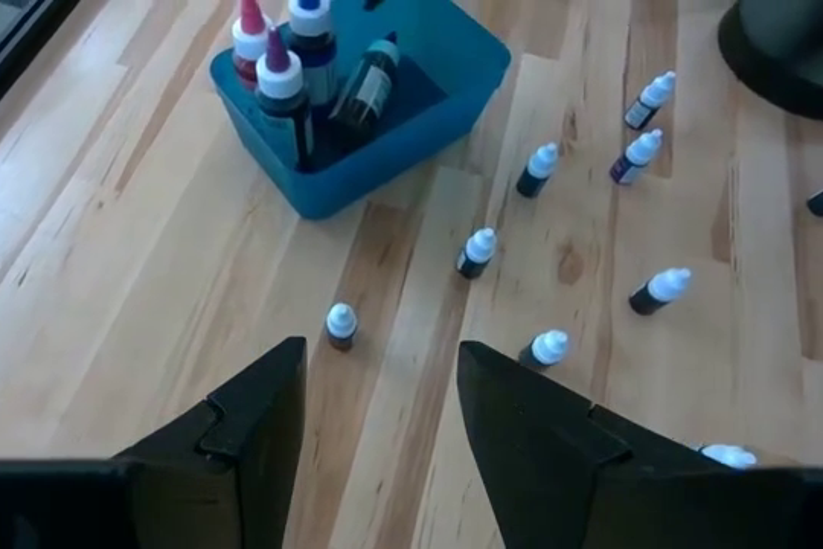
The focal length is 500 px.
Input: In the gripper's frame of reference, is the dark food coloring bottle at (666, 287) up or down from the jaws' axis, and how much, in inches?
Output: You'd move 2 in down.
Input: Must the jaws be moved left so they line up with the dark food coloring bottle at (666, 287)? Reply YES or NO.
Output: NO.
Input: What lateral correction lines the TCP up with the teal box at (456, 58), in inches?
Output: About 3 in to the right.
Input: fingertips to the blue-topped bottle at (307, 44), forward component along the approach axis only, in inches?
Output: Still 10 in.
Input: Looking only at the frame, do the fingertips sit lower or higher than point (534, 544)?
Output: In the frame, the fingertips appear higher than point (534, 544).
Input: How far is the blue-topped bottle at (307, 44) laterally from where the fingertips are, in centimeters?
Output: I'd say 4 cm to the left.
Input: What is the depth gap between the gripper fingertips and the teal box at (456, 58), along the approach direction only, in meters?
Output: Around 0.33 m forward.
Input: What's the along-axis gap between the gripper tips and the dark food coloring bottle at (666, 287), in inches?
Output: Roughly 7 in ahead of the tips.
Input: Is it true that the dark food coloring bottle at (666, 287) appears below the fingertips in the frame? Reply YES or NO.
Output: NO.
